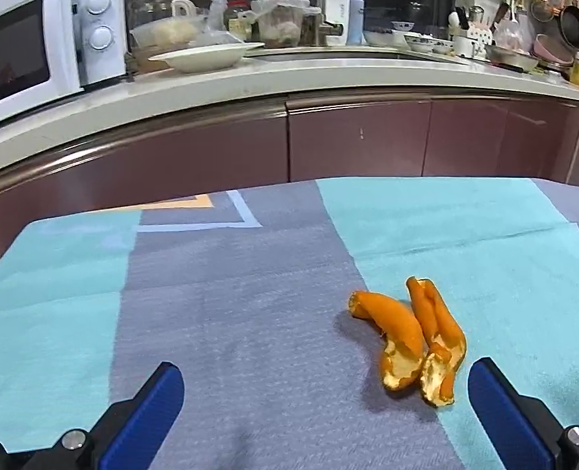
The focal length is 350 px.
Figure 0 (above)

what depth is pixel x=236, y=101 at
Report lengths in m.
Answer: approximately 0.530 m
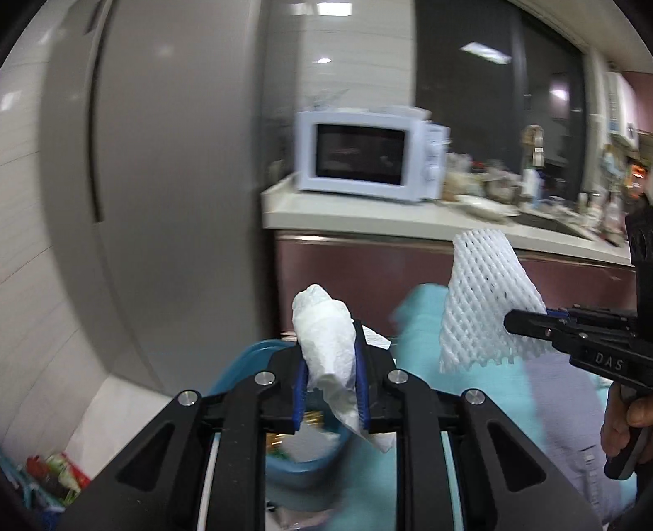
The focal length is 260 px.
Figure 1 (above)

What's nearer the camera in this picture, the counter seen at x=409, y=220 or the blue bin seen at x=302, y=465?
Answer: the blue bin
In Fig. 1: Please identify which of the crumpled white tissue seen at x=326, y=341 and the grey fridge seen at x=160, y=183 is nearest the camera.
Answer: the crumpled white tissue
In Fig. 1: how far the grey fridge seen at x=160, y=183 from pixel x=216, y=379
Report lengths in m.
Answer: approximately 0.638 m
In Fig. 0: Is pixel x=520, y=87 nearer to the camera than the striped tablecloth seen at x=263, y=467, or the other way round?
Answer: the striped tablecloth seen at x=263, y=467
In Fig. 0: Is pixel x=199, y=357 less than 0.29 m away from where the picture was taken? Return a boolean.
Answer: true
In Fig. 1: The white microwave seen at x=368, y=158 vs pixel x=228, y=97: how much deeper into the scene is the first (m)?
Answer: approximately 0.292 m
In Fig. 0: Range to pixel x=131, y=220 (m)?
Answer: approximately 0.308 m
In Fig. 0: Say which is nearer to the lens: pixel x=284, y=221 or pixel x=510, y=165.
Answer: pixel x=284, y=221
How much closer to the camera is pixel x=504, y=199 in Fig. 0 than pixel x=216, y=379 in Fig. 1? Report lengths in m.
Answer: 0.434 m
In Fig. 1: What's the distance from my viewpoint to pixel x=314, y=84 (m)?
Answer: approximately 0.891 m
